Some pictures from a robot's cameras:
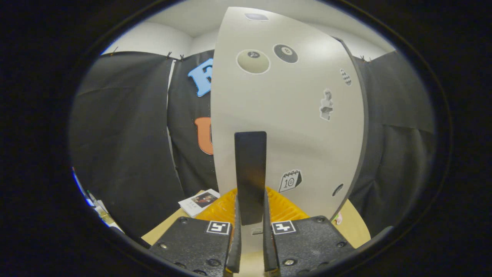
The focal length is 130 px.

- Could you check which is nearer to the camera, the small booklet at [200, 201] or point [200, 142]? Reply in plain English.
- That's the small booklet at [200, 201].
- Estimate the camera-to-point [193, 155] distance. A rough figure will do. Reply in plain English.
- 956 mm.
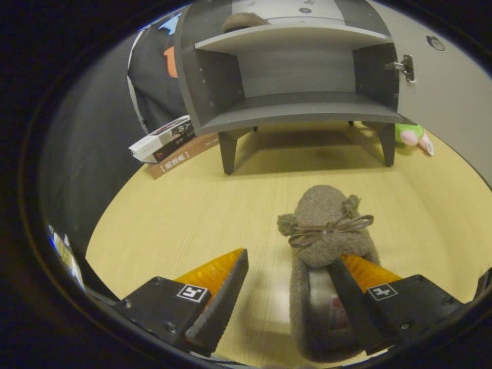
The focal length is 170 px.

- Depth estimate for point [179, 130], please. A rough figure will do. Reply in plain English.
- The camera is 453 mm from point [179, 130].
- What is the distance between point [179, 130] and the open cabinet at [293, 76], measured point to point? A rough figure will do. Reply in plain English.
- I'd say 384 mm.
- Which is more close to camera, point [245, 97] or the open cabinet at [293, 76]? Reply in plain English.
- The open cabinet at [293, 76], by the look of it.
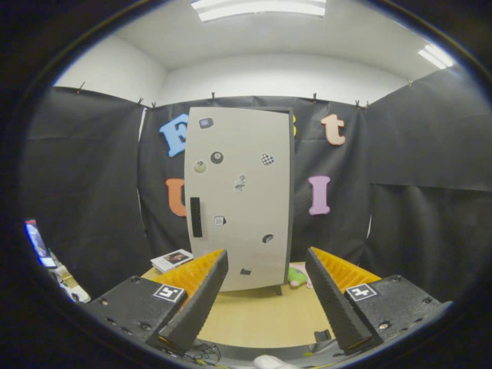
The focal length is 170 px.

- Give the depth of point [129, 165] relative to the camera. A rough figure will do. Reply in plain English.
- The camera is 1156 mm from point [129, 165].
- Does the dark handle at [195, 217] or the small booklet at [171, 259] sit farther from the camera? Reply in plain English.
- It would be the small booklet.
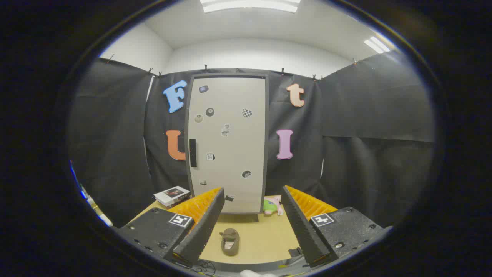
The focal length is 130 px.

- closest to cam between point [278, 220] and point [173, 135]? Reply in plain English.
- Closer: point [278, 220]
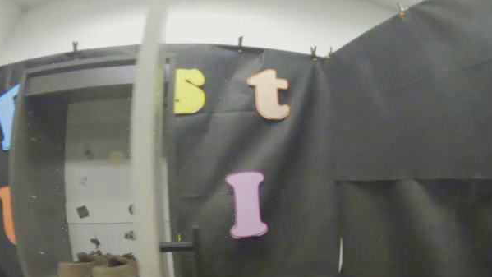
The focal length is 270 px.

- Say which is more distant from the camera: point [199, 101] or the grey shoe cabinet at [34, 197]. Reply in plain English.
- I think point [199, 101].
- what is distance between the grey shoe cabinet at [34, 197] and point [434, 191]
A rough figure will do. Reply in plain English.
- They're about 1176 mm apart.
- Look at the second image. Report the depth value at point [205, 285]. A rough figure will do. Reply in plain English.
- Roughly 88 mm from the viewpoint.
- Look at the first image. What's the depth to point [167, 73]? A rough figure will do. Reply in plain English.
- Estimated at 822 mm.
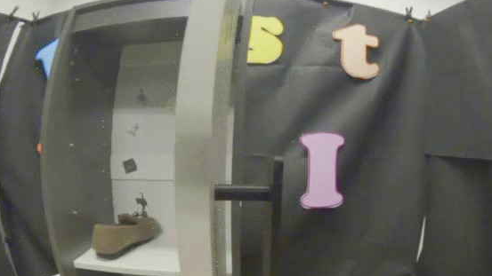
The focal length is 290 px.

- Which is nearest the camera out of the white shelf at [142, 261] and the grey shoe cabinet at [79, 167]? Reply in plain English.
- The white shelf, I think.
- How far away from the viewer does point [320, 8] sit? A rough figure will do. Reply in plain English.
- Its depth is about 1118 mm.
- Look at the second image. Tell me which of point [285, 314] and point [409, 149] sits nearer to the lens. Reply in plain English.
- The nearer one is point [285, 314].
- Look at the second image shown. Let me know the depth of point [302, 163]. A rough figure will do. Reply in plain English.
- 341 mm, roughly.
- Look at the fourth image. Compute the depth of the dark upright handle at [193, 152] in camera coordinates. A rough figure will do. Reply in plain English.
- About 548 mm.
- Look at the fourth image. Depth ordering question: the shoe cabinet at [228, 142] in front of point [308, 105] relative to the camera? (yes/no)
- Yes.
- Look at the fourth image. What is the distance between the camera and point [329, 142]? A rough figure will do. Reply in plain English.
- About 1083 mm.
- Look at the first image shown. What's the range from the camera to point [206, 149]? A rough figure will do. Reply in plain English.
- Its depth is about 929 mm.
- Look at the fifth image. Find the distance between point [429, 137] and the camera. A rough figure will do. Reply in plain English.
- Roughly 744 mm.
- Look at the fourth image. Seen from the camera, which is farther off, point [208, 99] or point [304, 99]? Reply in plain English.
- The farther one is point [304, 99].
